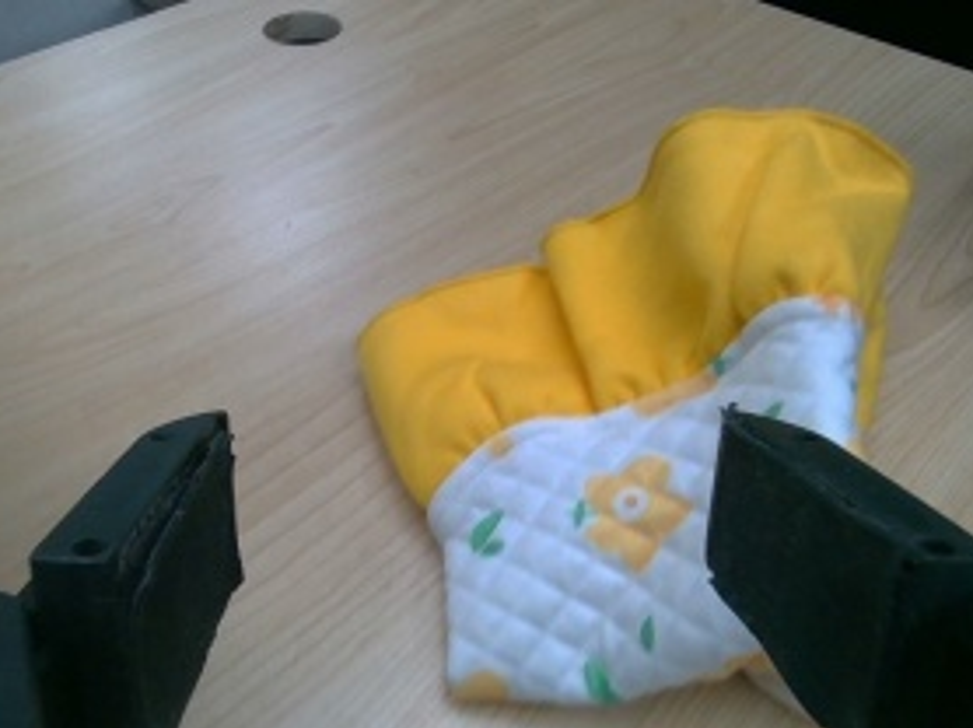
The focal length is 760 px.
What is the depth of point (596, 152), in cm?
38.3
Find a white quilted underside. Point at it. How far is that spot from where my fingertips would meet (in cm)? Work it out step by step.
Where the fingertips would meet: pixel (460, 470), depth ≈ 11.4 cm
White quilted underside: pixel (593, 631), depth ≈ 19.3 cm
Ahead = object depth - fingertip depth = 19.3 - 11.4 = 7.9 cm
Right of the fingertips ≈ 4.0 cm
Down from the fingertips ≈ 4.6 cm
Straight-line distance = √(ahead² + right² + down²) = √(7.9² + 4.0² + 4.6²) = 10.0 cm
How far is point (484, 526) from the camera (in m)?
0.21
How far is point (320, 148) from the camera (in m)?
0.38
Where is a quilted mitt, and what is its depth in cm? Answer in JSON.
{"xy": [558, 369], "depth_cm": 24.2}
